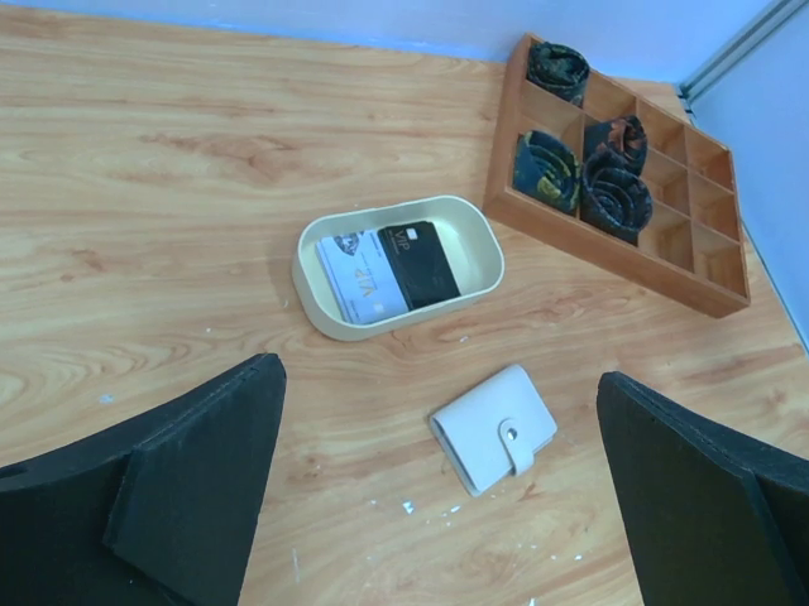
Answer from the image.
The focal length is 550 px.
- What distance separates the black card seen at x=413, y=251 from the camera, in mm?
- 517 millimetres
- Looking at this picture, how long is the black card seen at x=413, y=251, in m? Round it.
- 0.08 metres
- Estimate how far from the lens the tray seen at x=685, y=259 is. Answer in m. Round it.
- 0.66 metres
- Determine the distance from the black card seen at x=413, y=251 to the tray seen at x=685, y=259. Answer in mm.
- 356 millimetres
